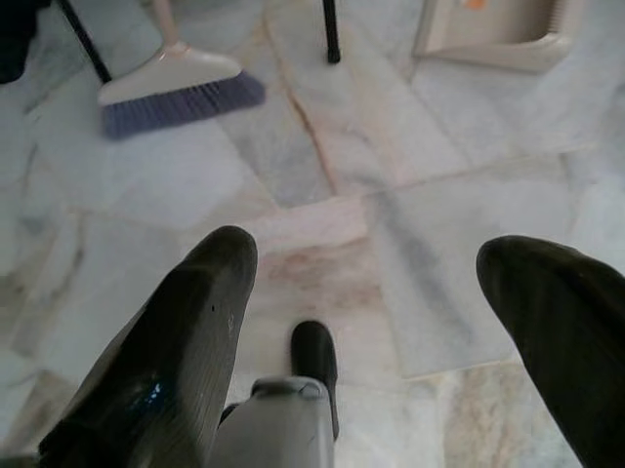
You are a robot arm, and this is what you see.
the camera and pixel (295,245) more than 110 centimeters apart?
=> nope
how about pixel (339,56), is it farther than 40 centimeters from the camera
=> yep
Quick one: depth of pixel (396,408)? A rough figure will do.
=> 64 centimeters
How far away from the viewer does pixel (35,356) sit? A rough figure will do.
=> 69 centimeters
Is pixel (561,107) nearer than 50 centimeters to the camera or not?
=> nope
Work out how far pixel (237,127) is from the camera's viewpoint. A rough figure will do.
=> 73 centimeters
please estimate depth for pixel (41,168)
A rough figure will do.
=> 78 centimeters
